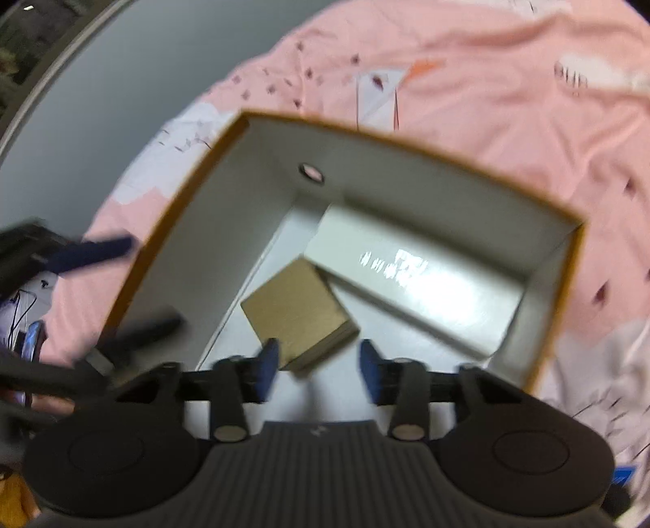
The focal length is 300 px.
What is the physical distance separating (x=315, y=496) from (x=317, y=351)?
0.521ft

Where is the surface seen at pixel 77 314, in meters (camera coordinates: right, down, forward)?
(-0.226, 0.038, 0.207)

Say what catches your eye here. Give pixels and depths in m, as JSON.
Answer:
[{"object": "open cardboard box", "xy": [211, 191], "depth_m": 0.188}, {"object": "long white box", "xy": [419, 276], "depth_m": 0.195}, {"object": "small brown box", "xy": [297, 313], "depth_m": 0.192}]

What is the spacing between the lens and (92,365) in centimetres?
8.4

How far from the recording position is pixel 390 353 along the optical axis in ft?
0.700

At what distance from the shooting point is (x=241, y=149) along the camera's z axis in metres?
0.192

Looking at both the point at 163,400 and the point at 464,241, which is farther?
the point at 464,241

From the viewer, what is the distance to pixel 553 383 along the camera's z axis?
5.77 inches

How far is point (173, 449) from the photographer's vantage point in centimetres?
4.7

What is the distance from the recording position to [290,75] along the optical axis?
0.331 meters

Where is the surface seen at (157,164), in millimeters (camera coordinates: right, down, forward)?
(-174, -115, 268)

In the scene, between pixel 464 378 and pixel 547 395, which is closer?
pixel 464 378

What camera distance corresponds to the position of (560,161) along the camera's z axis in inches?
7.16

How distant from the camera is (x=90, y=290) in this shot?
0.703 ft

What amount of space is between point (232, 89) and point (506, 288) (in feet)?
1.248

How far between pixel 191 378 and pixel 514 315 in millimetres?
187

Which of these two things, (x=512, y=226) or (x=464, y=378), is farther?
(x=512, y=226)

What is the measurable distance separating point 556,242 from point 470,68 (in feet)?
0.808
